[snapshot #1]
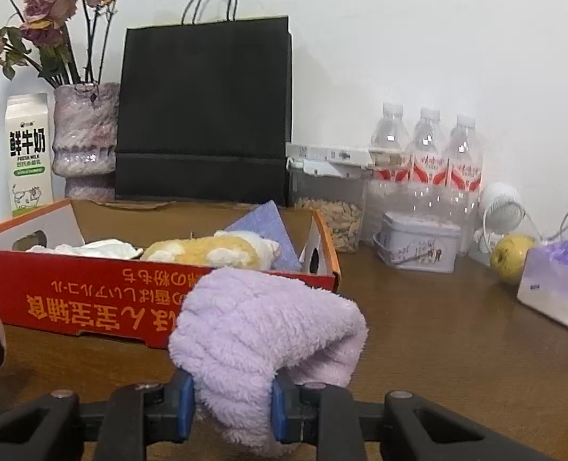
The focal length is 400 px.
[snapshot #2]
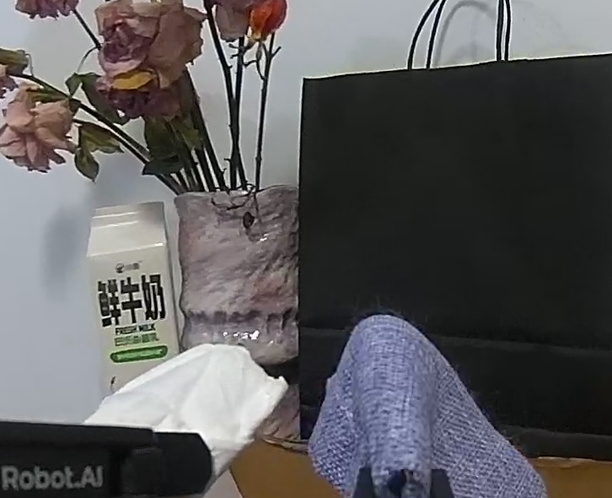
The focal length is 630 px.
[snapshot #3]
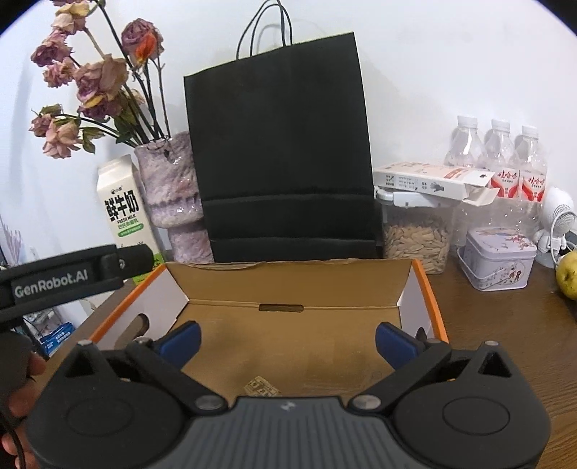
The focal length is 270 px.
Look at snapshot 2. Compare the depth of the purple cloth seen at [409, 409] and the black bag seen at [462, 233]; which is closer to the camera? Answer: The purple cloth
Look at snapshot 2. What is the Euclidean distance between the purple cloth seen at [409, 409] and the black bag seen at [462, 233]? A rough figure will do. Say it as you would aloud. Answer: Three hundred twenty millimetres
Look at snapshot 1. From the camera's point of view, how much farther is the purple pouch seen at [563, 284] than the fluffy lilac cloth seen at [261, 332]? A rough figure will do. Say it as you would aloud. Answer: Two hundred forty-six millimetres
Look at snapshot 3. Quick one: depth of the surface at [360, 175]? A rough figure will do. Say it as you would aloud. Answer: Two hundred ninety-seven millimetres
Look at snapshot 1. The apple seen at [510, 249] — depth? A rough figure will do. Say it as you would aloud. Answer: Four hundred sixty-three millimetres
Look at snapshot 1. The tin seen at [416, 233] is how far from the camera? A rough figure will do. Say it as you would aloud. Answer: Five hundred four millimetres
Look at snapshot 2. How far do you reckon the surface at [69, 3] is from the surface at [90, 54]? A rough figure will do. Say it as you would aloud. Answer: Two hundred fifteen millimetres
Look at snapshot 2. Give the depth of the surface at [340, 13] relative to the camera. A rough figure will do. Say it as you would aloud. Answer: Five hundred seventy-five millimetres
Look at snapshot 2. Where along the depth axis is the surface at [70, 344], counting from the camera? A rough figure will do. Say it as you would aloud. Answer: Eight hundred three millimetres
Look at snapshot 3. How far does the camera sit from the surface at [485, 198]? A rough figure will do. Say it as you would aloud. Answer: Two hundred thirty-seven millimetres
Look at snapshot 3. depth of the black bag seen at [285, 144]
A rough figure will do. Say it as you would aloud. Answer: Three hundred twelve millimetres
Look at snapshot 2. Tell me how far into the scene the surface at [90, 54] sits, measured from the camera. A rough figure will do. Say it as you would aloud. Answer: Seven hundred thirty-five millimetres
